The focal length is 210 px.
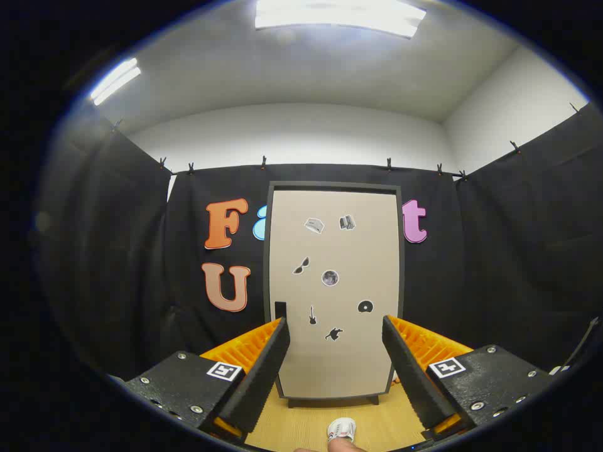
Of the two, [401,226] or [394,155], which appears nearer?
[401,226]

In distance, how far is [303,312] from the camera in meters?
0.48

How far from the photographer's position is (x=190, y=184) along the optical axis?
1.23 meters

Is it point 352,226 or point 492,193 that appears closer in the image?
point 352,226

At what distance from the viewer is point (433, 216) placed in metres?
1.04

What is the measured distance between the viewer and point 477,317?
734 millimetres

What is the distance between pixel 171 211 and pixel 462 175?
1.97 m

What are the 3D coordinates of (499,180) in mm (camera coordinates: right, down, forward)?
(1139, -338, 753)

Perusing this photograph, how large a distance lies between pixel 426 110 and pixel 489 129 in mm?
822

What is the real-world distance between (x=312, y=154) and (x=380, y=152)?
60.1cm

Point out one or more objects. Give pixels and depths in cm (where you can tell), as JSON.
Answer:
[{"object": "white shoe", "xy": [342, 429]}, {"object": "wooden floor", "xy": [306, 424]}, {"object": "small dark handle", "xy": [280, 310], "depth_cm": 46.8}, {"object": "shoe cabinet", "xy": [335, 238], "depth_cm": 52.3}]

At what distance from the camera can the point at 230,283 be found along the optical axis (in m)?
1.01

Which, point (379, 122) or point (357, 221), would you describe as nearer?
point (357, 221)

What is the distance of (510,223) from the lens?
0.67 m

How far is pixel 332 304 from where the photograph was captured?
483 millimetres

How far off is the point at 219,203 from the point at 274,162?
45.0cm

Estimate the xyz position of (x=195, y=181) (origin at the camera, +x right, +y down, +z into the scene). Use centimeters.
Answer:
(-73.3, -34.3, 123.5)

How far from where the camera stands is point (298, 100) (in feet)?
6.05
